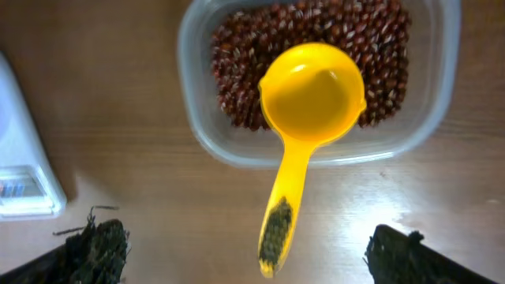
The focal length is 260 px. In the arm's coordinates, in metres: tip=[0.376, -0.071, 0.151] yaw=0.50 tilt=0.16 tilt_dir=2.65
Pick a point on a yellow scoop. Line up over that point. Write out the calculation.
Yellow scoop: pixel (311, 83)
Where the gripper would land: (262, 156)
Error right in the picture ≈ 0.031 m
Error up in the picture ≈ 0.049 m
Picture right, in the arm's axes = (cos(yaw), sin(yaw)) = (cos(0.50), sin(0.50)) = (0.878, 0.479)
Picture up, in the arm's axes = (-sin(yaw), cos(yaw)) = (-0.479, 0.878)
Move = error right × picture right + error up × picture up = 0.031 × (0.878, 0.479) + 0.049 × (-0.479, 0.878) = (0.004, 0.058) m
New position = tip + move = (0.376, -0.071) + (0.004, 0.058) = (0.380, -0.013) m
Length of the move = √(0.004² + 0.058²) = 0.058 m
Lined up before the move (within 0.02 m)? 0.058 ≥ 0.02, so no
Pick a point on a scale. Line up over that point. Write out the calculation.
Scale: pixel (32, 196)
Where the gripper would land: (262, 156)
Error right in the picture ≈ -0.255 m
Error up in the picture ≈ -0.079 m
Picture right, in the arm's axes = (cos(yaw), sin(yaw)) = (cos(0.50), sin(0.50)) = (0.878, 0.479)
Picture up, in the arm's axes = (-sin(yaw), cos(yaw)) = (-0.479, 0.878)
Move = error right × picture right + error up × picture up = -0.255 × (0.878, 0.479) + (-0.079) × (-0.479, 0.878) = (-0.186, -0.192) m
New position = tip + move = (0.376, -0.071) + (-0.186, -0.192) = (0.190, -0.263) m
Length of the move = √((-0.186)² + (-0.192)²) = 0.267 m
Lined up before the move (within 0.02 m)? 0.267 ≥ 0.02, so no
